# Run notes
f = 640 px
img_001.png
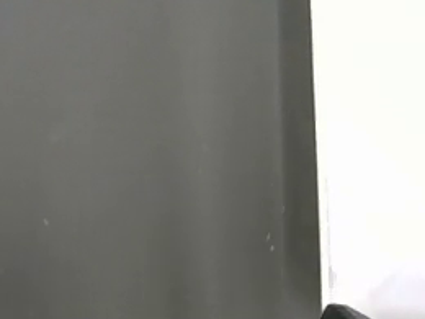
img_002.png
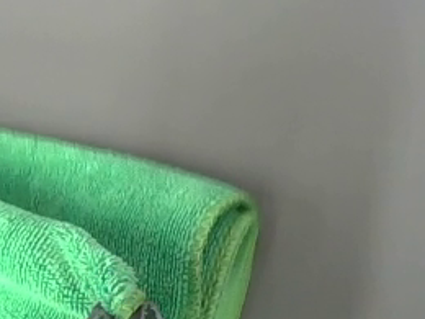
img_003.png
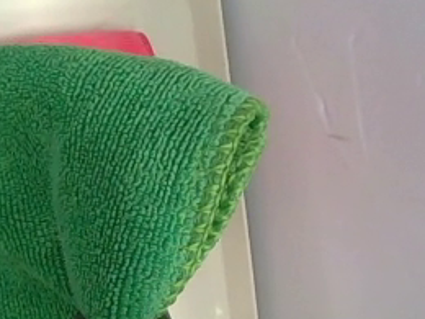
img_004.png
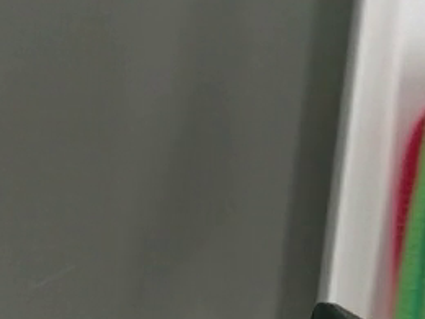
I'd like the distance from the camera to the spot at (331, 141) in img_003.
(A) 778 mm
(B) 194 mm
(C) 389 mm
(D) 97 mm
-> C
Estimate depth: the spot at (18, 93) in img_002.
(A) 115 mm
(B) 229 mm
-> B
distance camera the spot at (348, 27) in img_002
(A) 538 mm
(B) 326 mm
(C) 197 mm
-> C
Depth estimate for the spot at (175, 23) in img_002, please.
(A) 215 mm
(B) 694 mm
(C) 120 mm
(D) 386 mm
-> A
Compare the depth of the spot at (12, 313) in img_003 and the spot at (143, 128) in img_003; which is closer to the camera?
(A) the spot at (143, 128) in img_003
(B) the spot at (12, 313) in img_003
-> A
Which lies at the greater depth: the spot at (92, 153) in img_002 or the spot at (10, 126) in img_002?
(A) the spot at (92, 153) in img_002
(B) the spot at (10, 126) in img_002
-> B
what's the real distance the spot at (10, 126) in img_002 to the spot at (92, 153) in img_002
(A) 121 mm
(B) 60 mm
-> B
